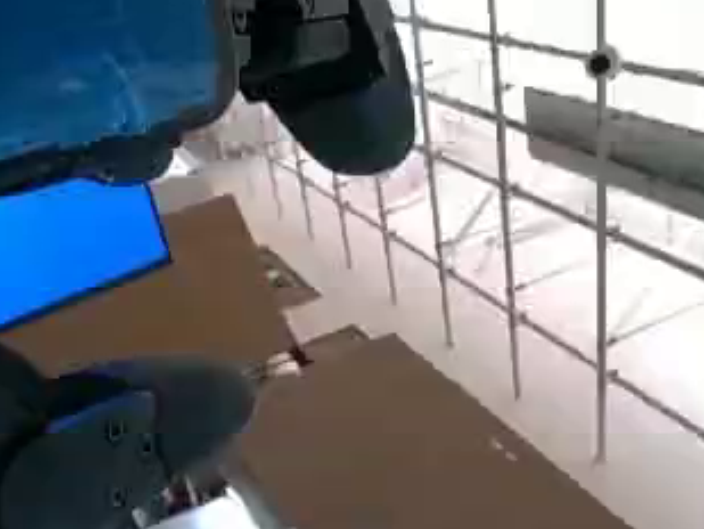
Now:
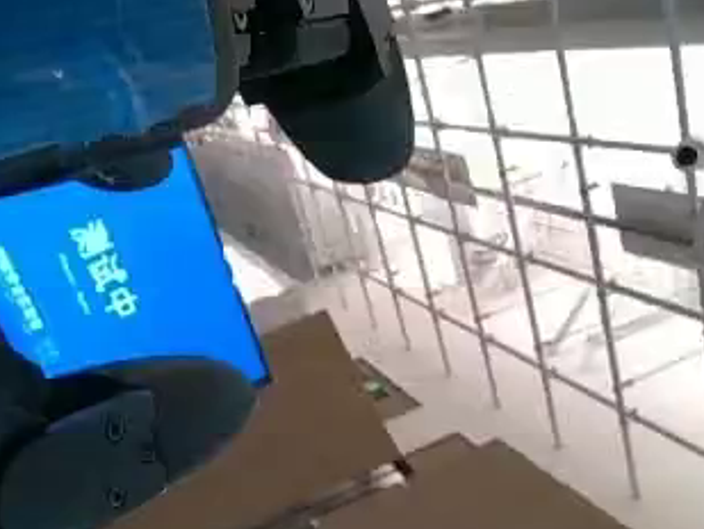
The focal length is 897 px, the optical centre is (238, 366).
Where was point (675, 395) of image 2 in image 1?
[563, 301]
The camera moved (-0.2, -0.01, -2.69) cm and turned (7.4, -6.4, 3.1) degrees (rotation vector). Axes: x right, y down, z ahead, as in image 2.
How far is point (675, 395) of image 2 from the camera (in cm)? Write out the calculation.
Same point in image 1: (563, 301)
Lens distortion: small
With the camera's turn undone = (563, 301) rotated by (-7.4, 6.4, -3.1) degrees = (680, 396)
Shift in x = 680 − 675 = 5 px, too small to triangulate
Depth by eye ≈ 365.0 cm
